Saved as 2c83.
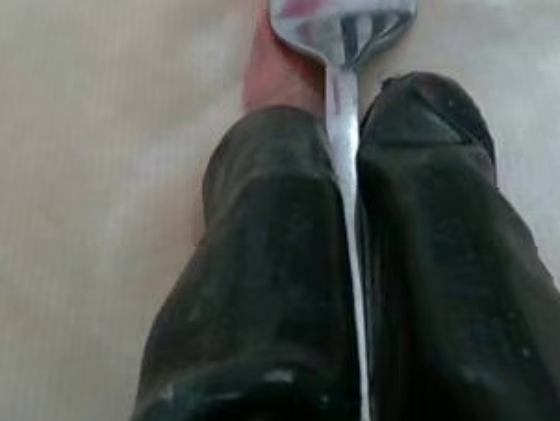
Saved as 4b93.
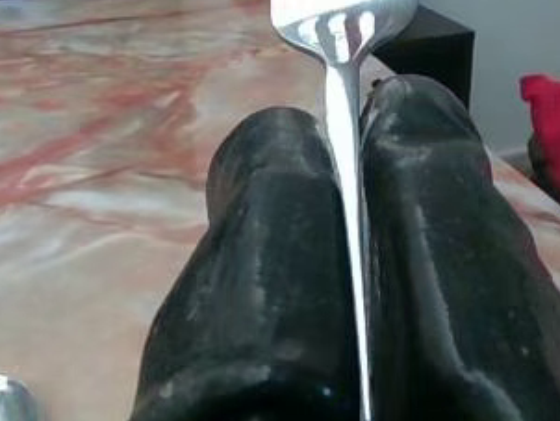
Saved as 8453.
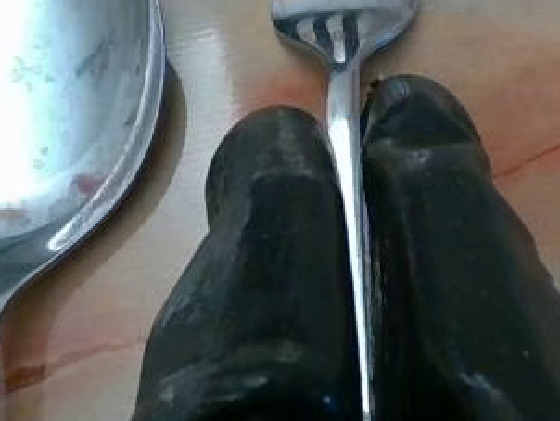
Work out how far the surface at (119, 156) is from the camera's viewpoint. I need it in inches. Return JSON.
{"estimate_in": 4.0}
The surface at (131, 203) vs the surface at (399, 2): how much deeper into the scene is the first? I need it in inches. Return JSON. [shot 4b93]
{"estimate_in": 10.7}
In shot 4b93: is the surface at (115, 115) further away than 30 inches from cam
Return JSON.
{"estimate": false}
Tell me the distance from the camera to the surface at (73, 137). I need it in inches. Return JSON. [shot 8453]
{"estimate_in": 4.0}
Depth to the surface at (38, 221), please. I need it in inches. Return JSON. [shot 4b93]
{"estimate_in": 14.6}
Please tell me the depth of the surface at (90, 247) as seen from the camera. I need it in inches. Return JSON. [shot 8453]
{"estimate_in": 4.0}
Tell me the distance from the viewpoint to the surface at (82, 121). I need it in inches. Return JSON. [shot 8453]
{"estimate_in": 4.0}
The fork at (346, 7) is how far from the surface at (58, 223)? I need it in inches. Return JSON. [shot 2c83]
{"estimate_in": 2.2}
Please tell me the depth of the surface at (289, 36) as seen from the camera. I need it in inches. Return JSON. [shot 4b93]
{"estimate_in": 4.5}
